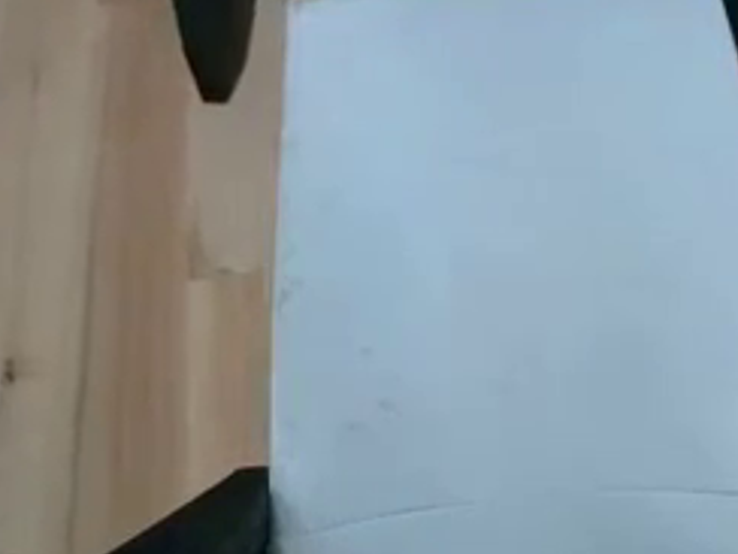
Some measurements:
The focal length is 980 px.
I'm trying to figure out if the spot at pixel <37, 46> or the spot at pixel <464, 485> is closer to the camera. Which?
The spot at pixel <464, 485>.

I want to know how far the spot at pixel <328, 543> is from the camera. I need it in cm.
9.2 centimeters.

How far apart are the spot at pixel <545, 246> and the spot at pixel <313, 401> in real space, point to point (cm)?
3.1 centimeters.

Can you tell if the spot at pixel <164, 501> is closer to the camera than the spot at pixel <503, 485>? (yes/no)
No.

